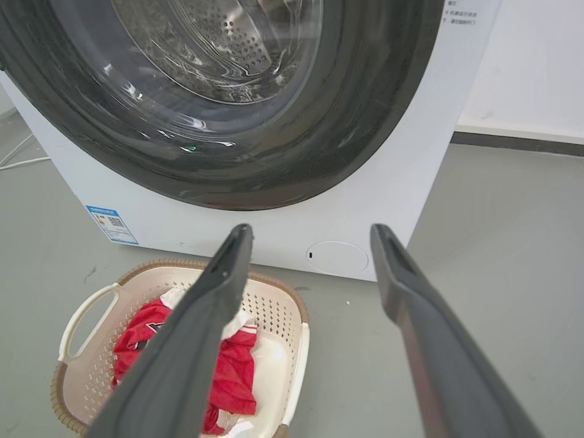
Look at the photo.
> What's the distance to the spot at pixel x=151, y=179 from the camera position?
I'd say 45.9 centimeters.
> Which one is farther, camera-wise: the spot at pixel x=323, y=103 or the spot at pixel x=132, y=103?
Looks like the spot at pixel x=132, y=103.
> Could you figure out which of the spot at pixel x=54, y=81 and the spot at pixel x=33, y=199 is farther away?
It's the spot at pixel x=33, y=199.
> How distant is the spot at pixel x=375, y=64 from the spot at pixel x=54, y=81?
Roughly 39.2 centimeters in a straight line.
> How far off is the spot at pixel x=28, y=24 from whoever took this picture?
That's 33.6 centimeters.
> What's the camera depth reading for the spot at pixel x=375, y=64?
The spot at pixel x=375, y=64 sits about 26.4 centimeters away.
